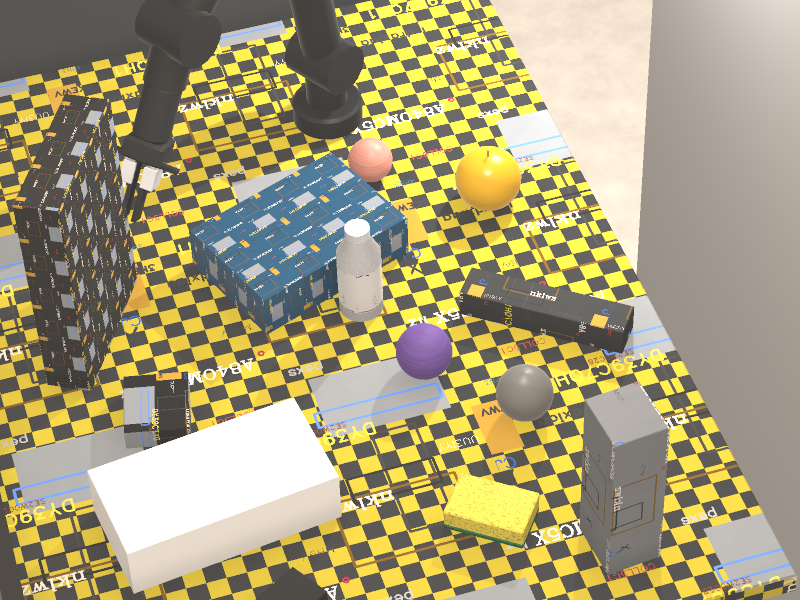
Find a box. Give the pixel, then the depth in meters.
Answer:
(156, 408), 2.871 meters

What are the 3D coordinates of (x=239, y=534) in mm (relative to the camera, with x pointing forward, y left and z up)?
(2731, 177, -258)

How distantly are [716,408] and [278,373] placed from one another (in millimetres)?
1044

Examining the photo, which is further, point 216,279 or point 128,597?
point 216,279

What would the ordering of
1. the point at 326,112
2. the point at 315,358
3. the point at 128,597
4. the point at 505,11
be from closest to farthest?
the point at 128,597 < the point at 315,358 < the point at 326,112 < the point at 505,11

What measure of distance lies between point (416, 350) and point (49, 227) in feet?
1.487

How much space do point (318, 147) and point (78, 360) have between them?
497 millimetres

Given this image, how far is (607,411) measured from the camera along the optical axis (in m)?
2.597

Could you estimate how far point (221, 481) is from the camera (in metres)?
2.737

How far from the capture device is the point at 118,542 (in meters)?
2.704

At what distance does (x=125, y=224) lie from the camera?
2973mm

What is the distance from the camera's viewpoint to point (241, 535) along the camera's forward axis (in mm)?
2734

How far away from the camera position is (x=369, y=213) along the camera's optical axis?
303.9 cm

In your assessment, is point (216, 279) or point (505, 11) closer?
point (216, 279)

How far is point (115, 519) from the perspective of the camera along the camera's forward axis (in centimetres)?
270.4

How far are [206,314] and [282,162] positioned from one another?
0.280 m

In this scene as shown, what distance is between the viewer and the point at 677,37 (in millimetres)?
3536

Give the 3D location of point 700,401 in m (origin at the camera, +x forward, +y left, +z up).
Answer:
(2.893, -0.351, -0.119)
